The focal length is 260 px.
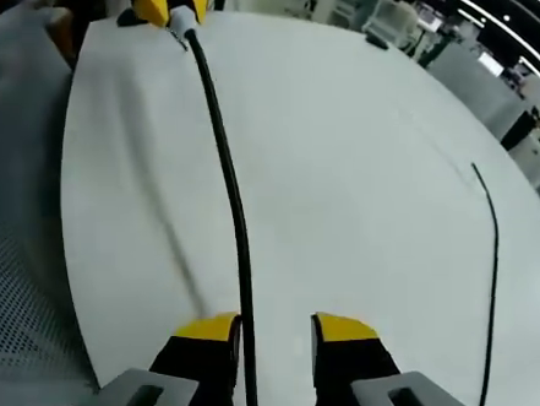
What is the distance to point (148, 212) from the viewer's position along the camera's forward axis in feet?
0.659

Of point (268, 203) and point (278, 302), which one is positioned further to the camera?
point (268, 203)

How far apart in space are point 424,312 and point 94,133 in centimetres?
39.5

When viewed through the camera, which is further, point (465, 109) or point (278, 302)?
point (465, 109)

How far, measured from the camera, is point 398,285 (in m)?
0.224

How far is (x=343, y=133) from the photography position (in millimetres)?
349

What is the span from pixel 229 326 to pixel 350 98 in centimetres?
44.0

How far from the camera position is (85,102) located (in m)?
0.252

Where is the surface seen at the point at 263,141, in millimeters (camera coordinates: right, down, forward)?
(-7, -70, 290)

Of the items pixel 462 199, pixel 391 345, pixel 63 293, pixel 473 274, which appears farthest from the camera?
pixel 462 199

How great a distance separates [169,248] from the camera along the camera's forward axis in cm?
19.0

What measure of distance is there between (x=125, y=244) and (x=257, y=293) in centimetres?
11.0

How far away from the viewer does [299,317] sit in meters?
0.186

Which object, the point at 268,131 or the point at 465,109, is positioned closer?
the point at 268,131

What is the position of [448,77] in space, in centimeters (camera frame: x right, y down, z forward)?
(84.3, -56.6, 89.4)

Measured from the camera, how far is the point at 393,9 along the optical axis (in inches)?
87.29

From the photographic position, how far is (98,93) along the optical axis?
26.8 centimetres

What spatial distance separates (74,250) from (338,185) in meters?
0.267

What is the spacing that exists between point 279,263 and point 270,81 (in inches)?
11.74

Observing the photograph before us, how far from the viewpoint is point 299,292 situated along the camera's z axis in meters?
0.198

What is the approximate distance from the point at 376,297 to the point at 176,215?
19.0cm

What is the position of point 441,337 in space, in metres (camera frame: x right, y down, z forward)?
(0.176, 0.142, 0.198)

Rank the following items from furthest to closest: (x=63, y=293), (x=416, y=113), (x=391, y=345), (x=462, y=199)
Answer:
(x=416, y=113) > (x=462, y=199) > (x=391, y=345) > (x=63, y=293)
